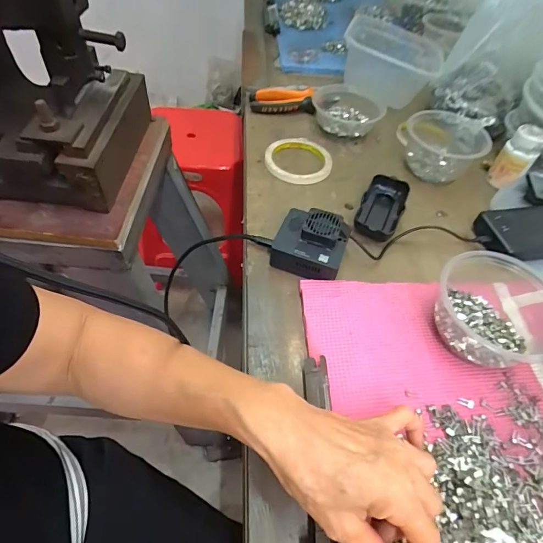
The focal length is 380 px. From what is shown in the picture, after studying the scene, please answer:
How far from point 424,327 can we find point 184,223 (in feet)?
1.938

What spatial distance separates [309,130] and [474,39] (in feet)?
0.965

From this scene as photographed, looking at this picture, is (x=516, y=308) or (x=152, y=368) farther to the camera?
(x=516, y=308)

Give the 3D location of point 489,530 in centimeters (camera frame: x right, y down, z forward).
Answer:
(15.7, 18.5, 27.1)

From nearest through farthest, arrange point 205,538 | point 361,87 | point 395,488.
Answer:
point 395,488 → point 205,538 → point 361,87

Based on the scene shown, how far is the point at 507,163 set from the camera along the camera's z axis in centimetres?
53.0

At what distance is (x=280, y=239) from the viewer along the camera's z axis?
1.391 feet

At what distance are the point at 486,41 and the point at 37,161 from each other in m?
0.662

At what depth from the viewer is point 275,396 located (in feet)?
0.868

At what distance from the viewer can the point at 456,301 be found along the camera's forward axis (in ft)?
1.281

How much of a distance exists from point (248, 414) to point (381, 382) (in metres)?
0.153

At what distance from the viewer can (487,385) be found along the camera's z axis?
355mm

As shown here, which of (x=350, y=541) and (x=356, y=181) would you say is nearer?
(x=350, y=541)

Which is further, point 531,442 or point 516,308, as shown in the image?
point 516,308

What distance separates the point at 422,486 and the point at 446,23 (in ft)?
3.176

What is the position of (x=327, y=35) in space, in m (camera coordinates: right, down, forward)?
(0.127, -0.535, 0.858)

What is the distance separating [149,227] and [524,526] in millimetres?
872

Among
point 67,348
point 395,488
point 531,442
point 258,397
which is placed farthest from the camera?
point 531,442

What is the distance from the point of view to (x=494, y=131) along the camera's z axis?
2.004 feet

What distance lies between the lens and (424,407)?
33.6cm

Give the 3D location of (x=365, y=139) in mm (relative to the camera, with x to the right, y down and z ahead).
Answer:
(149, -208, 598)

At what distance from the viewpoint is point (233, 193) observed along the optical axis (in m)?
1.000

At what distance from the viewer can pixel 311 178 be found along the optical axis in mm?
528
